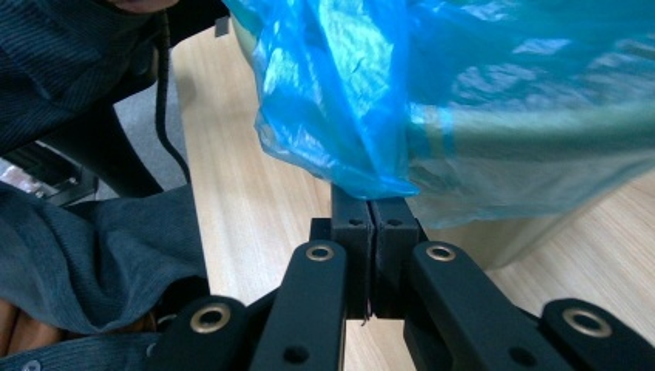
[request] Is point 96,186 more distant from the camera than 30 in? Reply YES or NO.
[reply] YES
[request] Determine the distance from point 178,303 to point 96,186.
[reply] 49.2 in
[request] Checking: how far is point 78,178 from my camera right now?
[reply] 52.9 in
